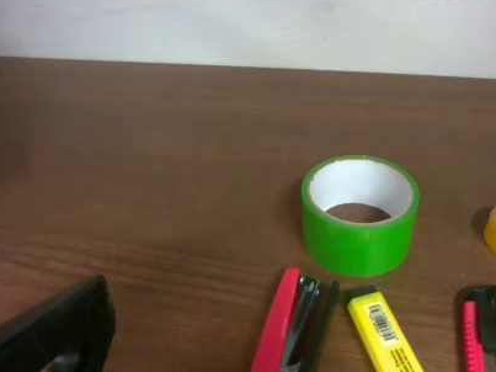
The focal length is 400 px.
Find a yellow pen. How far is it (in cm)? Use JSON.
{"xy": [390, 352], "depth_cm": 23.1}
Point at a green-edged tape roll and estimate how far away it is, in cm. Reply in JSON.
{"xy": [361, 249], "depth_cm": 27.9}
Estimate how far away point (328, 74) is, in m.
0.608
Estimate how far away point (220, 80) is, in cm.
59.6
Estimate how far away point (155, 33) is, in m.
0.639
